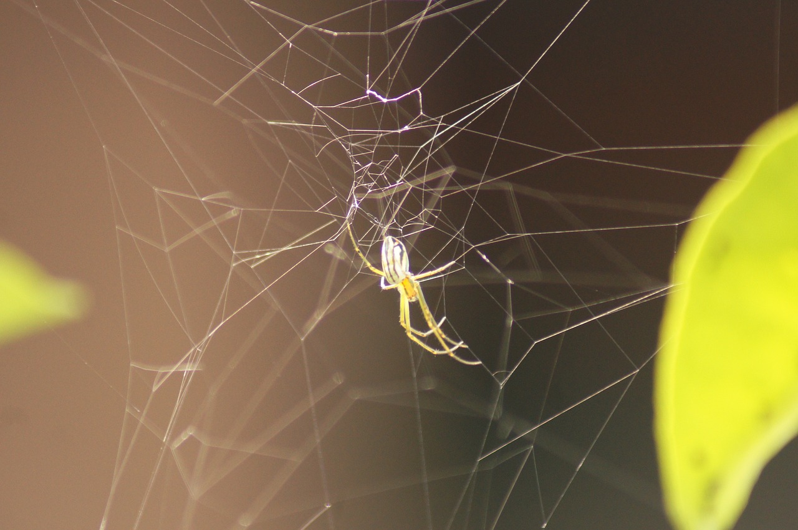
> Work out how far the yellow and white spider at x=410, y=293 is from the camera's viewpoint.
It's 7.2 cm away.
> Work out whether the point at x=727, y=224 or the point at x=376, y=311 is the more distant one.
The point at x=376, y=311 is deeper.
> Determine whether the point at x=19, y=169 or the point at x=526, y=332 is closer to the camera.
The point at x=19, y=169 is closest.
